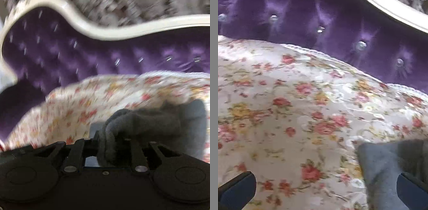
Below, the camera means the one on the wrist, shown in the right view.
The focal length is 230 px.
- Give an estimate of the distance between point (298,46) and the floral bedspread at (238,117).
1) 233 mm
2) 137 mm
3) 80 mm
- 1) 233 mm
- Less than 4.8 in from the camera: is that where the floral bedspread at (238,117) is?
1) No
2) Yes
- 1) No
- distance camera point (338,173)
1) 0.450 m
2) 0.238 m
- 2) 0.238 m
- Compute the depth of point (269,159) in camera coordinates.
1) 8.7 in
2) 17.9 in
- 1) 8.7 in
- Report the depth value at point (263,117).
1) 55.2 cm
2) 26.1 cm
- 2) 26.1 cm
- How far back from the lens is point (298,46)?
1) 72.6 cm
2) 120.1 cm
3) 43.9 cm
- 3) 43.9 cm
